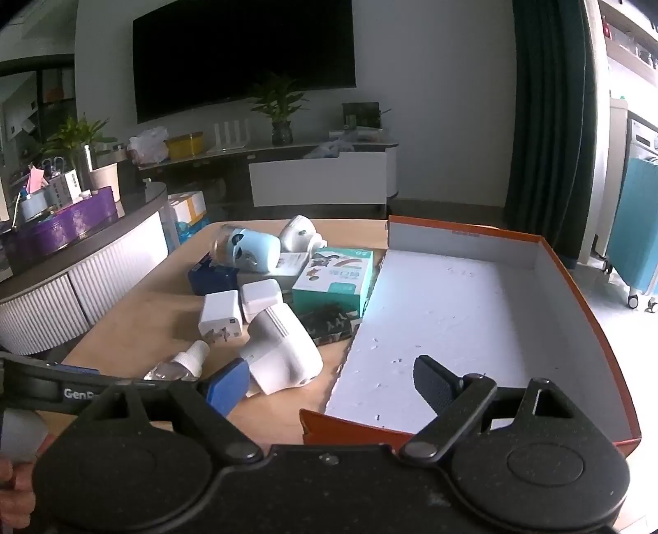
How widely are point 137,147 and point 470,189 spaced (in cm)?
180.0

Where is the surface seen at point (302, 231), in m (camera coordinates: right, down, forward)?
(-0.035, -0.071, 0.373)

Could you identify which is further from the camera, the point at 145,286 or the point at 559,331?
the point at 145,286

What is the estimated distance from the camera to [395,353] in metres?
0.248

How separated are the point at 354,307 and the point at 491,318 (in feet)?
0.456

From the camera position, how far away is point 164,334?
0.918 feet

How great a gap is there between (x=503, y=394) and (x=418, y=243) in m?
0.338

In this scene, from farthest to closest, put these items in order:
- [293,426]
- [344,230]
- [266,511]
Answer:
[344,230] → [293,426] → [266,511]

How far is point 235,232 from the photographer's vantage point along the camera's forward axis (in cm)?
30.9

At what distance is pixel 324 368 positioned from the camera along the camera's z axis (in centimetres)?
24.0

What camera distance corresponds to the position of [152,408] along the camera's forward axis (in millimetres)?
78

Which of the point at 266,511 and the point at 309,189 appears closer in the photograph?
the point at 266,511

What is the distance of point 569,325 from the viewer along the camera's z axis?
0.758 ft

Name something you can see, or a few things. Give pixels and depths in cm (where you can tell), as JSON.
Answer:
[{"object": "teal box", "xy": [335, 279], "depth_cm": 29.8}, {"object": "orange-rimmed box", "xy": [588, 304]}, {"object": "white plug-in heater", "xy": [282, 349], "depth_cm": 20.0}]

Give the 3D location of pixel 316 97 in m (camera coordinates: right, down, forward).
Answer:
(-0.078, -0.985, 1.357)

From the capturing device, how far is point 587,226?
94.5 centimetres

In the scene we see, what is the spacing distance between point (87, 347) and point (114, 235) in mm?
324

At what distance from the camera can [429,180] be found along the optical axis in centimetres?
153.4
